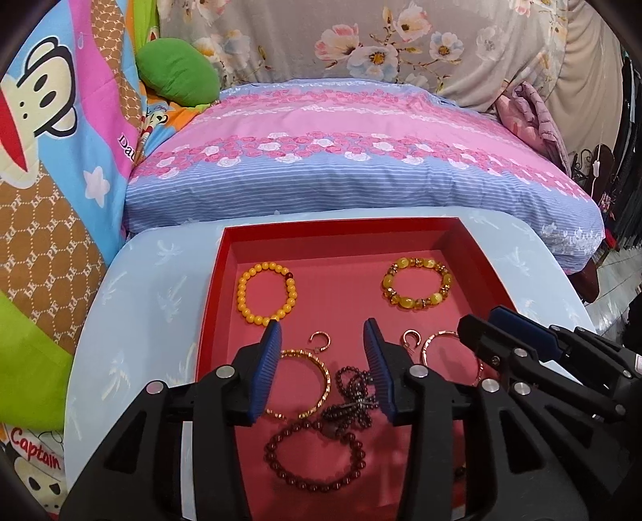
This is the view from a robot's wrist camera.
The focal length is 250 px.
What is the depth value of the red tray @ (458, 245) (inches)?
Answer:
It's roughly 9.2 inches from the lens.
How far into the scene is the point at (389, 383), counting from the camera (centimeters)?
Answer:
The camera is 7.3 centimeters from the point at (389, 383).
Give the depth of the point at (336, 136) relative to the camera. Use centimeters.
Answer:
41.0 centimeters or so.
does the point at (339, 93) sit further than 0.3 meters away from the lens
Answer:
yes
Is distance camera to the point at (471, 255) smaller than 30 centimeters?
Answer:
yes
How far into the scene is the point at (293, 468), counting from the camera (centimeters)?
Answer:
About 12.4 centimeters.
